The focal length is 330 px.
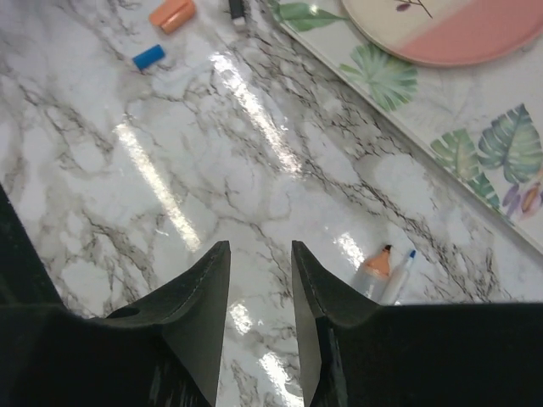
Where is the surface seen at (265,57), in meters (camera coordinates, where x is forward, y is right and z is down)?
(0.324, -0.008, -0.144)

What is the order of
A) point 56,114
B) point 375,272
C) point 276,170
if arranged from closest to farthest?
point 375,272
point 276,170
point 56,114

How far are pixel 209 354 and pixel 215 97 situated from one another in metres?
0.27

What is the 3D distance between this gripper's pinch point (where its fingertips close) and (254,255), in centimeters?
16.1

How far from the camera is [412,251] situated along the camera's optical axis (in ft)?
0.96

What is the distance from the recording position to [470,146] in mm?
294

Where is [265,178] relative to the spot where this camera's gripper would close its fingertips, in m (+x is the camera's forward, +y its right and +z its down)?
(0.164, -0.001, -0.045)

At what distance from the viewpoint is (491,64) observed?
0.976ft

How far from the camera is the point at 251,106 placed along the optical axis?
32.0cm

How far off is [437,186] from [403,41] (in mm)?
134

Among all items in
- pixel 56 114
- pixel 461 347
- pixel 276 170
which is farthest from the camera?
pixel 56 114

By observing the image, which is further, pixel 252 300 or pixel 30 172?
pixel 30 172

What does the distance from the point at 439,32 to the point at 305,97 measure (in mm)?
131

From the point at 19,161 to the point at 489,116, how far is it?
0.45 meters

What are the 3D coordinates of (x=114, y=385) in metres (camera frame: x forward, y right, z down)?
(0.051, -0.025, 0.028)

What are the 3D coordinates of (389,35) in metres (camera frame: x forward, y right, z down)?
(0.301, 0.105, -0.155)

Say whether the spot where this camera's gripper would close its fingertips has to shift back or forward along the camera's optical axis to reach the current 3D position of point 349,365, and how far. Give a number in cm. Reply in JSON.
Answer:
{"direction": "back", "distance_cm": 9.6}

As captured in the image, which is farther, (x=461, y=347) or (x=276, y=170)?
(x=276, y=170)

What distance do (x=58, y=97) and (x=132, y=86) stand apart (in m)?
0.08

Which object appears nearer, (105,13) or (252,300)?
(252,300)

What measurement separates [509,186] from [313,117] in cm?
18.4

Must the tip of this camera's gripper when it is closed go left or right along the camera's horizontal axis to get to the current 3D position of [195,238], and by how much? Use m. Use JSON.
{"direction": "left", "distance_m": 0.067}

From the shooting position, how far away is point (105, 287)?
12.41 inches

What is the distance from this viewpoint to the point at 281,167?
31.2 centimetres

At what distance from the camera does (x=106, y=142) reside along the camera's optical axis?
0.33 m

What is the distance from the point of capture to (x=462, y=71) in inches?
11.78

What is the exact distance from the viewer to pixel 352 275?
0.30 metres
